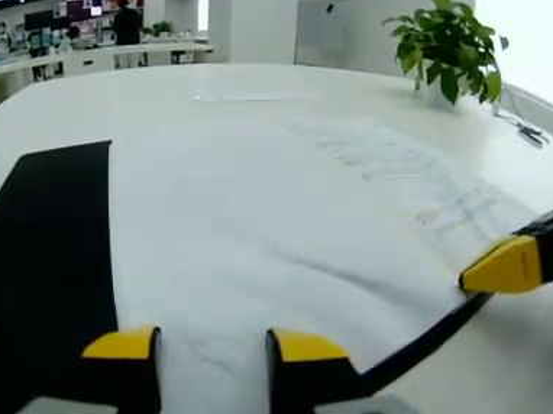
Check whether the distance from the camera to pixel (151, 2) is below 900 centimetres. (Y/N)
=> Y
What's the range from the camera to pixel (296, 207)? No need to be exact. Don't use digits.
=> twenty-one centimetres
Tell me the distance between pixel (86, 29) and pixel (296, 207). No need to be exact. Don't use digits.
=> four hundred ninety-six centimetres
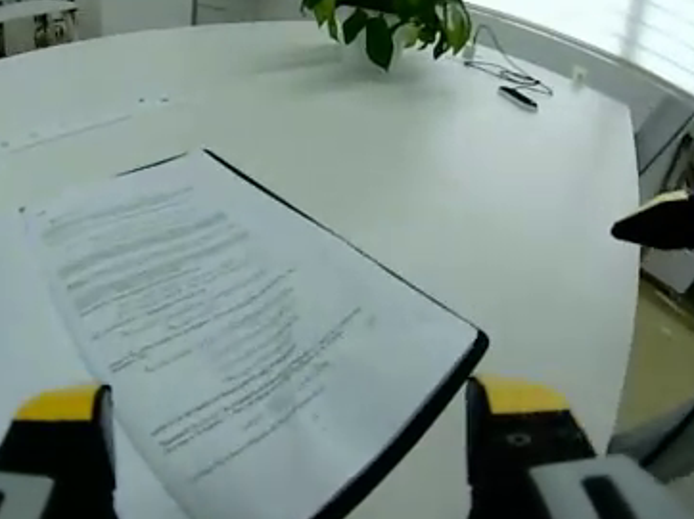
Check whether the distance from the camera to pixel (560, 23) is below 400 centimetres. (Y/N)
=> Y
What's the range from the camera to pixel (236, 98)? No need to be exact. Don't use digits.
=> fifty-one centimetres
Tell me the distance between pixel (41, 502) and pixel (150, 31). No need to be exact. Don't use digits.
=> one hundred fifteen centimetres
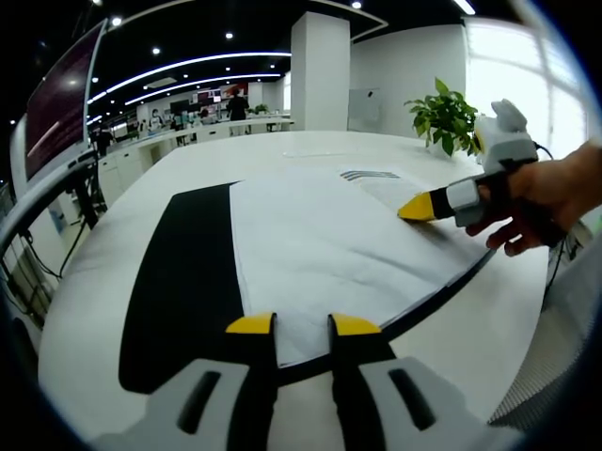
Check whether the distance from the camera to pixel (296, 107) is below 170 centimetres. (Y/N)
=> N
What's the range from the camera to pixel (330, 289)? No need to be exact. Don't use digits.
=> fourteen centimetres
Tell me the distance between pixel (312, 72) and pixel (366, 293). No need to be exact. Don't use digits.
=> two hundred ninety-nine centimetres
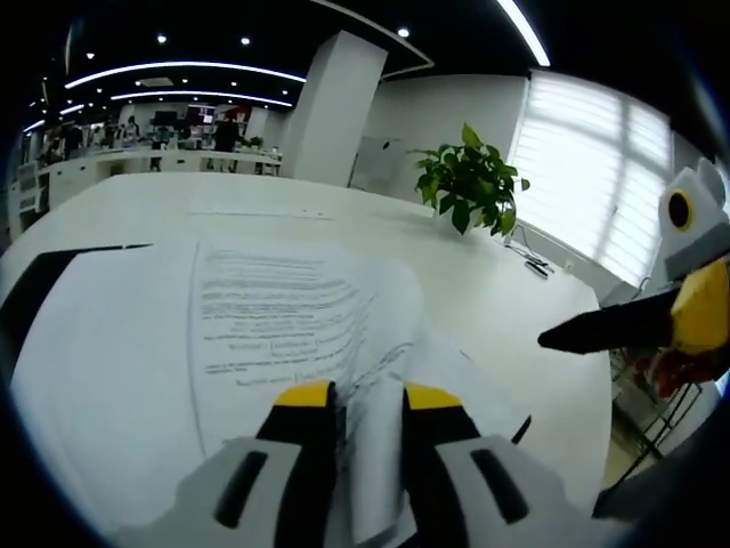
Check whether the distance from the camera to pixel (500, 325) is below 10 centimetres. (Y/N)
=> N
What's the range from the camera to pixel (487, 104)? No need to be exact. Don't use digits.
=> two hundred one centimetres
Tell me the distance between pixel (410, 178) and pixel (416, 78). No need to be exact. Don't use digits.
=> one hundred eighty-two centimetres
